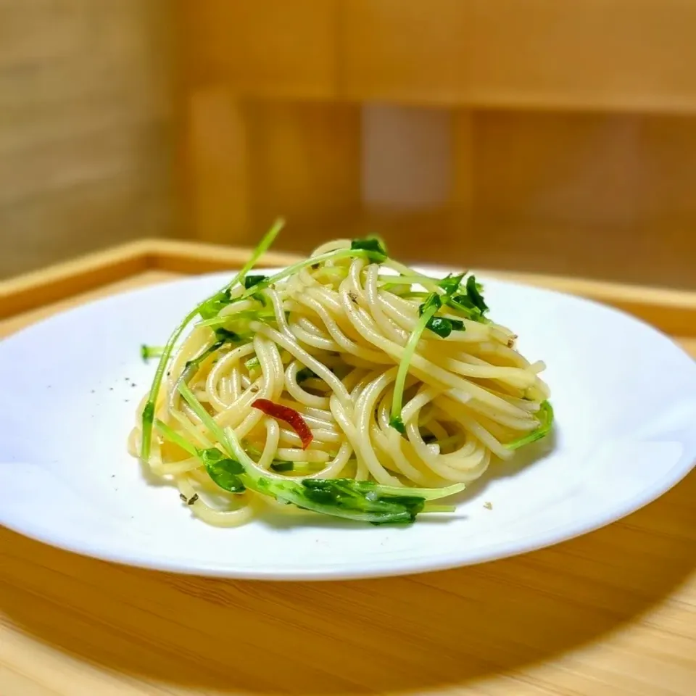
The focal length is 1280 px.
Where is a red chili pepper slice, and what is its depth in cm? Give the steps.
Location: (286, 417)
Edges: (257, 399), (313, 438)
Span in pixels = √((313 − 257)² + (438 − 399)²) = 68 px
True span ≈ 1.4 cm
Distance from the camera = focal length × true span ÷ span in pixels = 1280 × 1.4 ÷ 68 = 26.4 cm
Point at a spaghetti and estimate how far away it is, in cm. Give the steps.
Location: (338, 391)
Edges: (138, 412), (541, 368)
Span in pixels = √((541 − 138)² + (412 − 368)²) = 405 px
True span ≈ 8.4 cm
Distance from the camera = focal length × true span ÷ span in pixels = 1280 × 8.4 ÷ 405 = 26.5 cm
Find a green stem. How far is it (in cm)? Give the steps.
Location: (181, 329)
Edges: (140, 455), (279, 218)
Span in pixels = √((279 − 140)² + (455 − 218)²) = 275 px
True span ≈ 5.9 cm
Distance from the camera = focal length × true span ÷ span in pixels = 1280 × 5.9 ÷ 275 = 27.5 cm
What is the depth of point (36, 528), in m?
0.213
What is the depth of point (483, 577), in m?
0.228
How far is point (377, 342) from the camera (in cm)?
26.1
